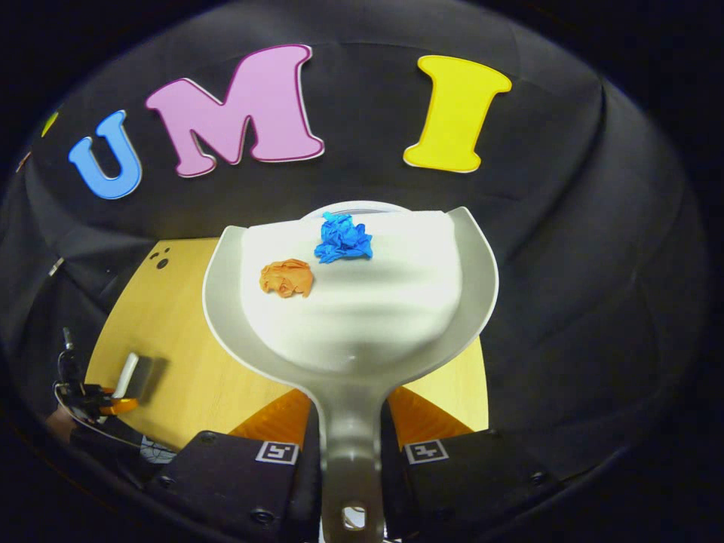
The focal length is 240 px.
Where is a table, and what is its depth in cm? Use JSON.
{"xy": [181, 324], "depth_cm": 45.4}
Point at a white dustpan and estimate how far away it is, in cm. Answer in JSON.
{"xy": [392, 302], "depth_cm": 16.8}
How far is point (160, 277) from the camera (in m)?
0.556
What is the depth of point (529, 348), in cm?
58.6
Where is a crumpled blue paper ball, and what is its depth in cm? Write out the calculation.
Pixel: (343, 238)
Opposite edges: (320, 237), (371, 237)
Span in the image = 371 − 320 = 51 px
Real span ≈ 4.0 cm
Distance = focal length × real span ÷ span in the image = 240 × 4.0 ÷ 51 = 18.8 cm
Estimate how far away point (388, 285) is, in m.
0.173
